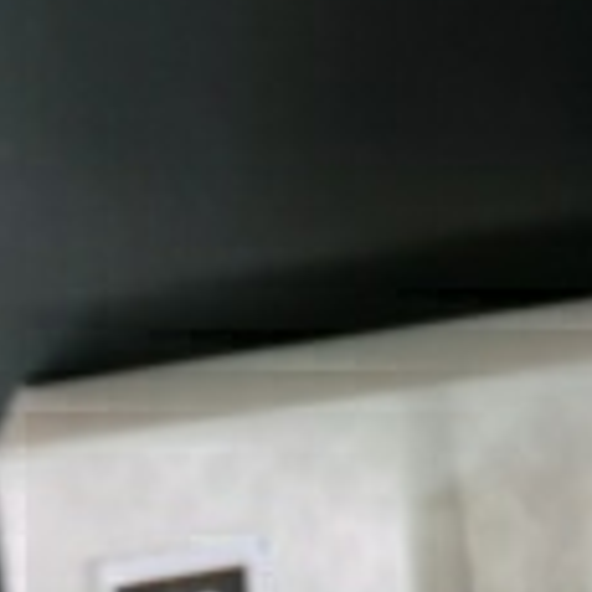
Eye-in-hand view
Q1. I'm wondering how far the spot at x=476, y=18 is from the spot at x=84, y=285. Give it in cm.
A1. The distance is about 6.2 centimeters.

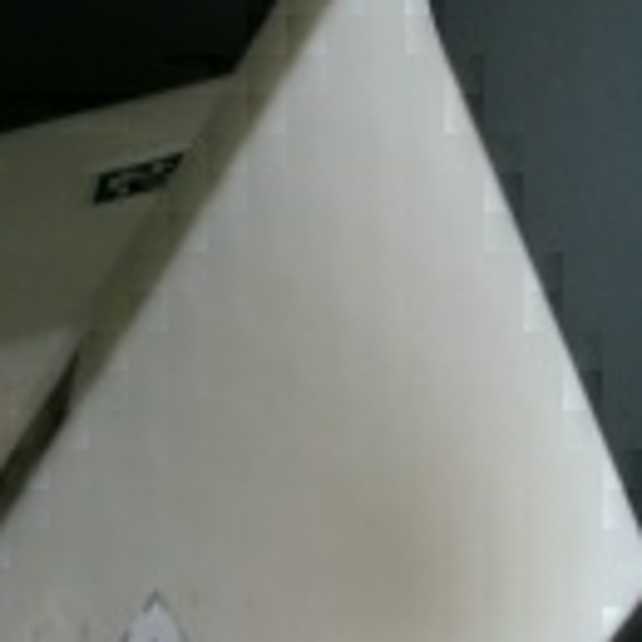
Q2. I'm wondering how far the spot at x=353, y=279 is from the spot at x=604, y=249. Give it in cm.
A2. The distance is about 20.4 centimeters.

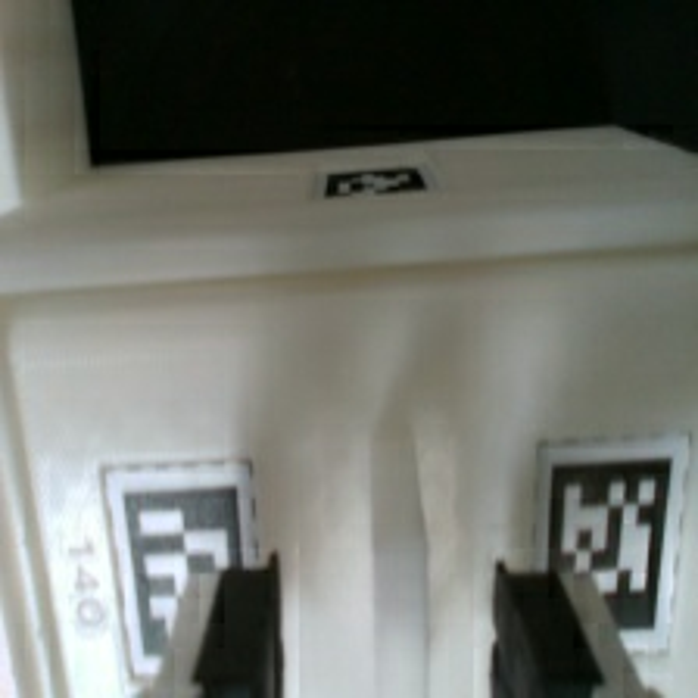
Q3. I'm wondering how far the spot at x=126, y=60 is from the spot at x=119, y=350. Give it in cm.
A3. The distance is about 6.2 centimeters.

